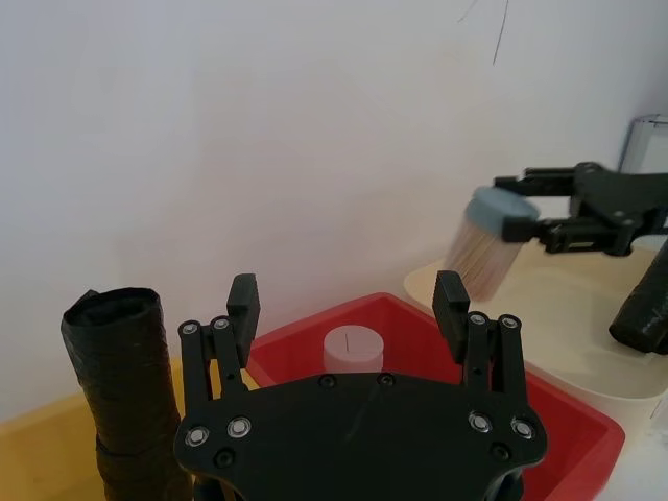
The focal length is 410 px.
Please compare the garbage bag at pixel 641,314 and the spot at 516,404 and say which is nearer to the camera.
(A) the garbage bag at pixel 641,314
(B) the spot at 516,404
B

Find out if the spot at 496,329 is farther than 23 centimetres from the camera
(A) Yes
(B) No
B

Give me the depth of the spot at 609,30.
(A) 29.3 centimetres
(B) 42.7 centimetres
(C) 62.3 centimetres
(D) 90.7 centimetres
C

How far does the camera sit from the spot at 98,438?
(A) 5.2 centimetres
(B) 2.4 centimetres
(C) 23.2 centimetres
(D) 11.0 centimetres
C

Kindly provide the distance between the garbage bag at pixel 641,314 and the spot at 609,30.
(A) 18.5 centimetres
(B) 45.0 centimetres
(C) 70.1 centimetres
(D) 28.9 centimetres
B

